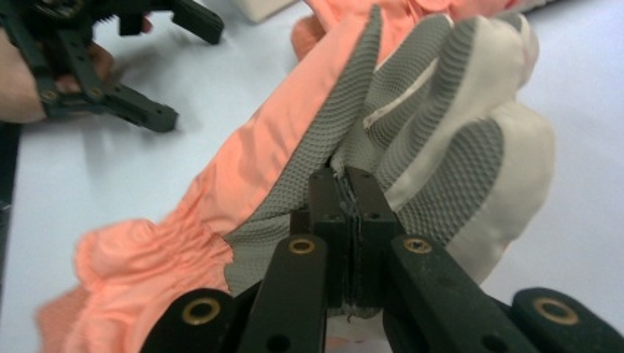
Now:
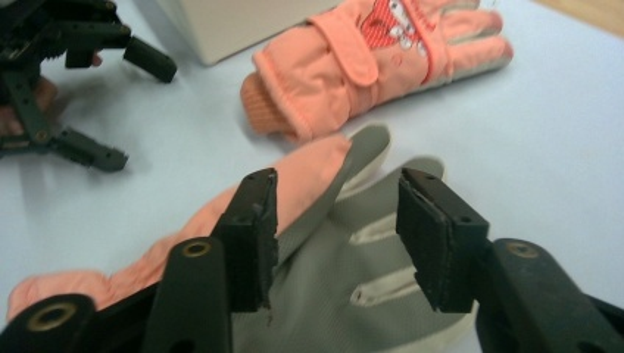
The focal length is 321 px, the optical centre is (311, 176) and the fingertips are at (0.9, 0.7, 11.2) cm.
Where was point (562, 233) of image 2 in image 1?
out of view
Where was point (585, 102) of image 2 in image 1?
out of view
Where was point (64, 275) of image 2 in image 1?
[117, 226]
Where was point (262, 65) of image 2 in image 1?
[312, 0]
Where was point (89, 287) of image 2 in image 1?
[140, 231]
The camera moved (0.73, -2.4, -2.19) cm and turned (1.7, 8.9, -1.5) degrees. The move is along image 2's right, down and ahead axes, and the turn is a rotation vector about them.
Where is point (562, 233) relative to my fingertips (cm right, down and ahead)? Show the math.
In image 1: out of view, so can't triangulate
Depth by eye ≈ 17.3 cm
Right of the camera ≈ 13.7 cm
Down from the camera ≈ 3.1 cm
Offset = (right, down, depth) - fingertips = (13.7, 3.1, 17.3) - (0.9, 0.7, 11.2) = (12.8, 2.4, 6.1) cm
Would the fingertips close on that exact spot? no
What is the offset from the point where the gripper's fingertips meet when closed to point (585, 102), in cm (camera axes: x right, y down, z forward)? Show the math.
In image 1: out of view, so can't triangulate
Depth by eye ≈ 21.8 cm
Right of the camera ≈ 18.8 cm
Down from the camera ≈ -5.1 cm
Offset = (right, down, depth) - fingertips = (18.8, -5.1, 21.8) - (0.9, 0.7, 11.2) = (17.9, -5.8, 10.6) cm
Would the fingertips close on that exact spot? no
